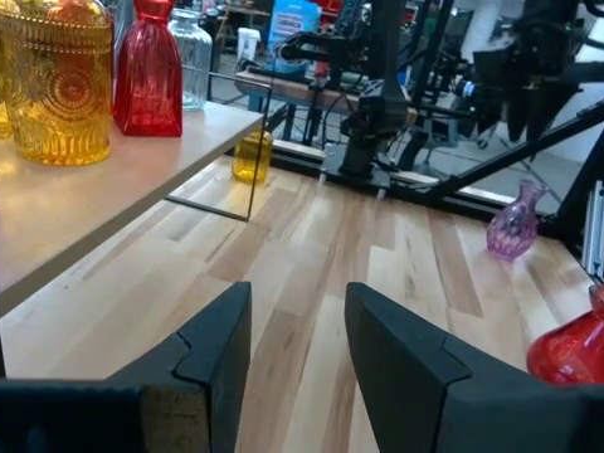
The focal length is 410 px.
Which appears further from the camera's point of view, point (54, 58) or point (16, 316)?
point (16, 316)

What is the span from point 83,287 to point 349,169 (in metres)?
0.510

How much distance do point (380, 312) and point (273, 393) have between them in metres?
0.256

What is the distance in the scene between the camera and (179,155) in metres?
0.316

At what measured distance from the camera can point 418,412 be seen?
69 mm

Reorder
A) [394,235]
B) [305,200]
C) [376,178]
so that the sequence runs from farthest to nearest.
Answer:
[376,178] → [305,200] → [394,235]

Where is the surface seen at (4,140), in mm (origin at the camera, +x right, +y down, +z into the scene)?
(-210, -61, 269)

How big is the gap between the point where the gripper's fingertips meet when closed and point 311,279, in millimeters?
358

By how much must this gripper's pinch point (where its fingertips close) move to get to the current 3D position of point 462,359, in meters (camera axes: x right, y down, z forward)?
(0.025, 0.001, -0.042)

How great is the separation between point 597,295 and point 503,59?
0.973 ft

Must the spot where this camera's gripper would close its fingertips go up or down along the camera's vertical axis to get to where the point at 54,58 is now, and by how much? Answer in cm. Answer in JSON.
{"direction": "up", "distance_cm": 12.0}

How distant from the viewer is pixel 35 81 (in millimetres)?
232

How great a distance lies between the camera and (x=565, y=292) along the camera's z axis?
0.566m

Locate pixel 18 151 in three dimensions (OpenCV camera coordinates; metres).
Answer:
(-0.190, -0.050, 0.256)

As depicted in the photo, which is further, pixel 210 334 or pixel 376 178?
pixel 376 178

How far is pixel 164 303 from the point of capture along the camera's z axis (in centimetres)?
37.4

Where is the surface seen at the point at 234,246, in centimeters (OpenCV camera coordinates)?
(-8.3, 2.4, 49.4)

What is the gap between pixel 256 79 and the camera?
5.888 ft

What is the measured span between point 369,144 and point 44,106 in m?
0.566

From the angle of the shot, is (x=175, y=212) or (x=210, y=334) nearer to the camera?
(x=210, y=334)

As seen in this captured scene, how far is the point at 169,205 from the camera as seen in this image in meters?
0.550

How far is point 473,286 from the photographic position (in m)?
0.528

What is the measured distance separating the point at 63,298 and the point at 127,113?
6.94 inches

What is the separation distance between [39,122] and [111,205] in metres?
0.080

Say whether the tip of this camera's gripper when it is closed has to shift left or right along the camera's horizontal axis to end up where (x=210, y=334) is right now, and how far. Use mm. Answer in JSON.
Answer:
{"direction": "left", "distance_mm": 17}

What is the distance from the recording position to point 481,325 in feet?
1.494

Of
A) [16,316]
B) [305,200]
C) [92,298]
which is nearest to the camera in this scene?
[16,316]
